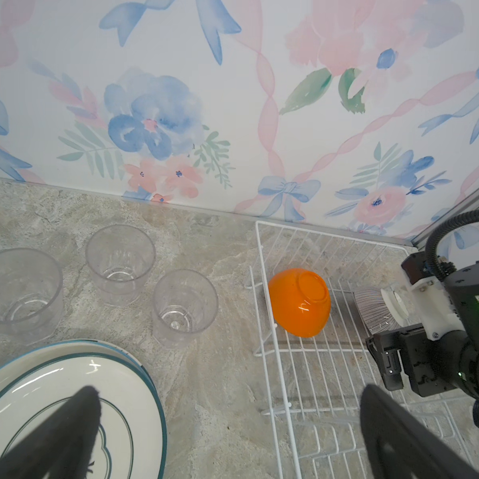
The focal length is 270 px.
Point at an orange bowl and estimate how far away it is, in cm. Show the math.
Location: (298, 293)
Edges: (272, 308), (329, 297)
Size in pixels = √((329 - 272)² + (308 - 297)²) = 58 px
True size ≈ 9.3 cm
Distance from the camera = focal length × true size / size in pixels = 270 × 9.3 / 58 = 43.3 cm
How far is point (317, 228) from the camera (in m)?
0.69
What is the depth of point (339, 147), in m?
0.53
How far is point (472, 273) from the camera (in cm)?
23.9
